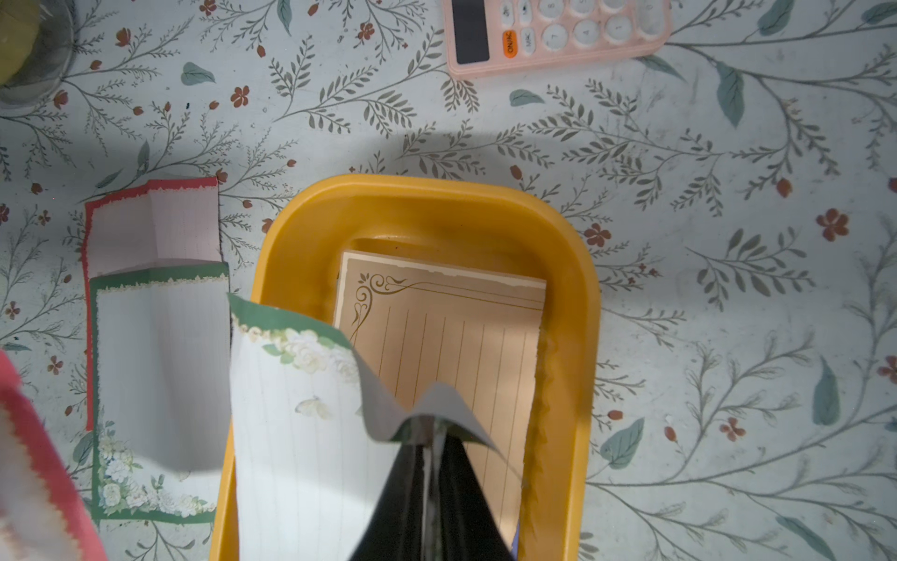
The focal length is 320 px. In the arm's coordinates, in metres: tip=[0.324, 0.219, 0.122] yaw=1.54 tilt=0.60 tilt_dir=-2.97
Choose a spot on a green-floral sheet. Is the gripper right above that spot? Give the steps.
Green-floral sheet: at (291, 437)
Spot straight below the gripper: (438, 455)
Gap right in the image ≈ -0.054 m
Gap up in the image ≈ -0.002 m
Image right, in the arm's axes = (cos(yaw), sin(yaw)) = (cos(1.54), sin(1.54)) = (0.031, 1.000)
Image up, in the arm's axes = (-sin(yaw), cos(yaw)) = (-1.000, 0.031)
Move = gap right × image right + gap up × image up = -0.054 × (0.031, 1.000) + (-0.002) × (-1.000, 0.031) = (0.000, -0.054) m
Target = tip + move = (0.324, 0.219) + (0.000, -0.054) = (0.324, 0.165) m
Length of the move = √(0.000² + (-0.054)²) = 0.054 m
Lined up (within 0.02 m)? 0.054 ≥ 0.02, so no
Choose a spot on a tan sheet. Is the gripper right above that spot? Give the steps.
Tan sheet: at (466, 340)
Spot straight below the gripper: (438, 455)
Gap right in the image ≈ 0.004 m
Gap up in the image ≈ 0.026 m
Image right, in the arm's axes = (cos(yaw), sin(yaw)) = (cos(1.54), sin(1.54)) = (0.031, 1.000)
Image up, in the arm's axes = (-sin(yaw), cos(yaw)) = (-1.000, 0.031)
Move = gap right × image right + gap up × image up = 0.004 × (0.031, 1.000) + 0.026 × (-1.000, 0.031) = (-0.026, 0.005) m
Target = tip + move = (0.324, 0.219) + (-0.026, 0.005) = (0.298, 0.224) m
Length of the move = √((-0.026)² + 0.005²) = 0.026 m
Lined up (within 0.02 m)? 0.026 ≥ 0.02, so no
